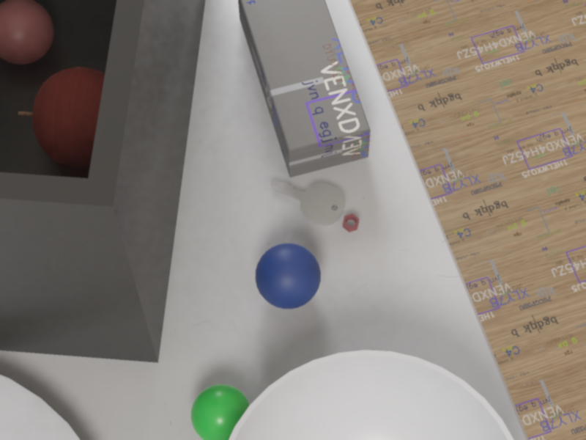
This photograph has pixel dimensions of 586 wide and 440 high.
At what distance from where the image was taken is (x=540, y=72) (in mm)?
1838

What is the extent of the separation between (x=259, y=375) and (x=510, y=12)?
1.11 metres

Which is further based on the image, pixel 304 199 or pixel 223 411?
pixel 304 199

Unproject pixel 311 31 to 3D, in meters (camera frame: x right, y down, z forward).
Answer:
(0.012, -0.120, 0.929)

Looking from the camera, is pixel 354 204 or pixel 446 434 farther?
pixel 354 204

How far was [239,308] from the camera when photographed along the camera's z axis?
0.89 m

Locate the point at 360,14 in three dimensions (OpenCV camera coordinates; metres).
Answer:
(0.087, -0.265, 1.877)

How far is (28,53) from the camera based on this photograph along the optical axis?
0.94 meters

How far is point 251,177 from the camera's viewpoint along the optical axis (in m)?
0.93

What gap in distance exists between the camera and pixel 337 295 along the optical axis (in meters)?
0.89

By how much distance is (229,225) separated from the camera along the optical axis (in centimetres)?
91.4

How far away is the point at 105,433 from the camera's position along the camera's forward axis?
2.817 ft

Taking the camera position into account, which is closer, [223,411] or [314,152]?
[223,411]

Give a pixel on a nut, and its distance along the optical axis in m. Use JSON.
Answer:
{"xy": [350, 218], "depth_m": 0.912}

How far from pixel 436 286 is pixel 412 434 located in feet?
0.33

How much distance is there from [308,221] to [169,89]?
5.29 inches

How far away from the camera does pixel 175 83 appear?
86.2 centimetres

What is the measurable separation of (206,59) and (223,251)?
0.456 ft
